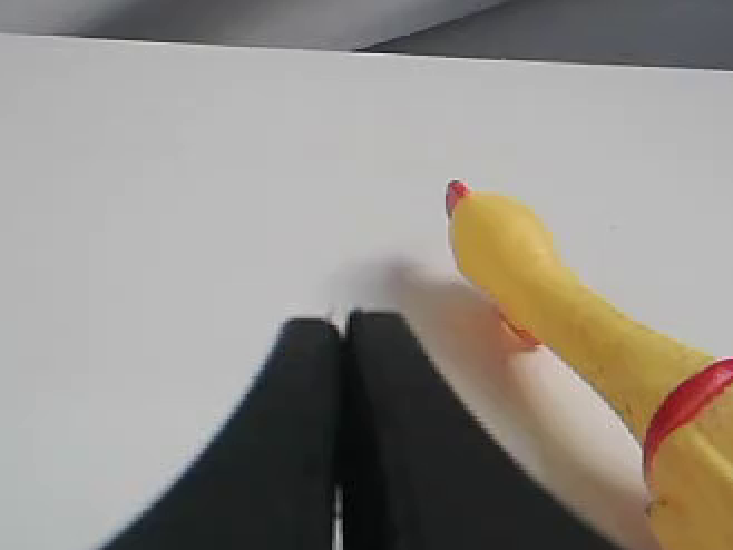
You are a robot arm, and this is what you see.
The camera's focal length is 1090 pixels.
Prompt: What is the range offset of point x=682, y=34 behind point x=569, y=401? Reply in plain English.
Response: 45.8 centimeters more distance.

Prompt: Tell me how far into the scene point x=317, y=377 sits, measured from the camera. Reply in plain English.
Response: Depth: 10.5 centimeters.

Prompt: i need the depth for point x=81, y=74
Reply in plain English.
Response: 57.8 centimeters or so.

Prompt: Give an estimate of the distance between point x=165, y=214 and point x=569, y=401. Reply in plain English.
Response: The distance is about 18.9 centimeters.

